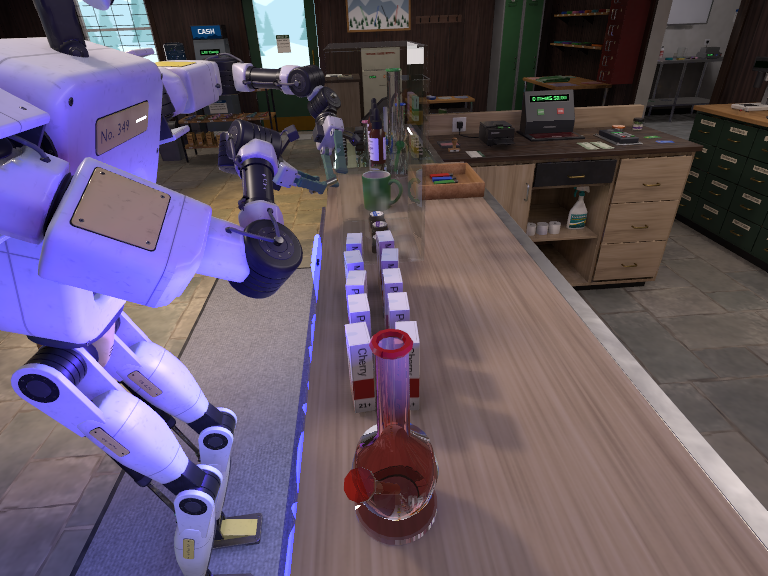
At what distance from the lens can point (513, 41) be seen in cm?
662.7

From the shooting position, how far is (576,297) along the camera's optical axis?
2.767ft

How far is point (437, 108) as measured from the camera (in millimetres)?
7453

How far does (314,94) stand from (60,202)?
2.878 ft

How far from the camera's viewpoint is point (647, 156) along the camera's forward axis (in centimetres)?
242.1

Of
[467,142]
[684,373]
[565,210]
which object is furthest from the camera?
[565,210]

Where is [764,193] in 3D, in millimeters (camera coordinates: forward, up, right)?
(2911, 613, 2469)

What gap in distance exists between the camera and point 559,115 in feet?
8.797

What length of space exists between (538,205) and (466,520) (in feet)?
9.625

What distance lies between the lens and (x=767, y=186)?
2887 millimetres

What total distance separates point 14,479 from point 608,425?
2211 mm

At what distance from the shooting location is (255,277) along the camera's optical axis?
0.704 meters

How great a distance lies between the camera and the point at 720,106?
337.1 cm

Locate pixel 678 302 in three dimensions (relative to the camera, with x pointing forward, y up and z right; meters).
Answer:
(2.725, -0.088, 1.789)

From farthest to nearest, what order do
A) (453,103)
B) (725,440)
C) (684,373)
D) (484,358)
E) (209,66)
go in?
(453,103)
(684,373)
(725,440)
(209,66)
(484,358)

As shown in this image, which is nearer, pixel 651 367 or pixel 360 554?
pixel 360 554

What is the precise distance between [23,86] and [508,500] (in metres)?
0.781

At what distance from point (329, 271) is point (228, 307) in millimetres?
2058

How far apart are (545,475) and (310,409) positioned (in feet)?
1.010

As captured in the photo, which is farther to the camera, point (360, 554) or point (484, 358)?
point (484, 358)

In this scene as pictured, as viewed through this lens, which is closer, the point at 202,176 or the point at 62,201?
the point at 62,201

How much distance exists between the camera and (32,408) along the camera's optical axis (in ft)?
6.958

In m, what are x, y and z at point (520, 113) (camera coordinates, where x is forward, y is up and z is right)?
(2.790, 1.085, 0.849)
